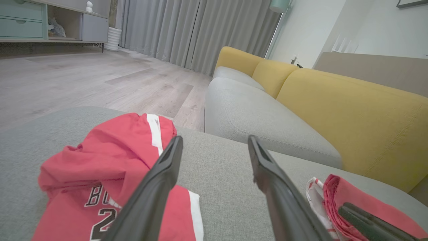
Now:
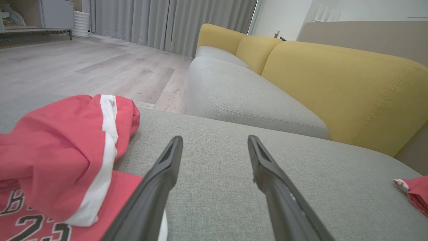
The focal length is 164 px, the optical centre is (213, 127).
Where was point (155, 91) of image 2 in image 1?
[175, 106]
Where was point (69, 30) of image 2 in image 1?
[102, 44]
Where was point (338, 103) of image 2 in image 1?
[352, 133]
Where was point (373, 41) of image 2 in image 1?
[389, 75]
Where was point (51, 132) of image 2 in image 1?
[118, 144]
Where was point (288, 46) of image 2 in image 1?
[304, 73]
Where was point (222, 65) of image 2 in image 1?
[240, 87]
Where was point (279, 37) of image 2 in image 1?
[296, 64]
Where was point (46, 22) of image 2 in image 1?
[83, 36]
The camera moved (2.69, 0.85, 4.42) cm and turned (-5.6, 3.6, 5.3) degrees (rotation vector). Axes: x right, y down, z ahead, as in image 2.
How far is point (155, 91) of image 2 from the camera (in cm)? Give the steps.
Same point in image 1: (175, 106)
Lens distortion: small
With the camera's turn undone = (175, 106) rotated by (5.6, -3.6, -5.3) degrees = (161, 93)
Parallax in x = 161 - 155 = 6 px, too small to triangulate
Depth by eye ≈ 137.2 cm
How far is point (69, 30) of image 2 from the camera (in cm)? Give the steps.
Same point in image 1: (102, 44)
Lens distortion: too large to triangulate
Depth by eye ≈ 212.4 cm
